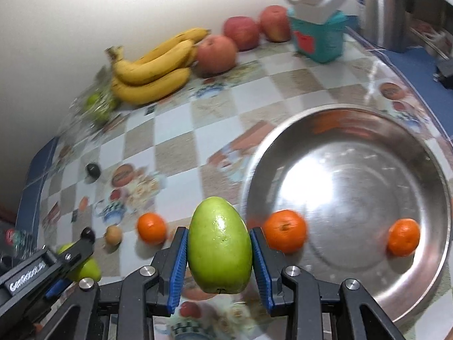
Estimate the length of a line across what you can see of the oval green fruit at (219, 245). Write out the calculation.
True span ≈ 3.2 cm
Edges: (187, 245), (251, 245)
Apparent span = 251 − 187 = 64 px
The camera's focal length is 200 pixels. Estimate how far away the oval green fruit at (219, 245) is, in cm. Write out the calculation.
Depth = focal length × true span / apparent span = 200 × 3.2 / 64 = 10.0 cm
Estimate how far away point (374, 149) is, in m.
0.183
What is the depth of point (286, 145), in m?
0.206
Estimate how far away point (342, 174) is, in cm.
19.1
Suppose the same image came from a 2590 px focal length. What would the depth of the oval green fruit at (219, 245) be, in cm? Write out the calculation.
Depth = focal length × true span / apparent span = 2590 × 3.2 / 64 = 129.5 cm
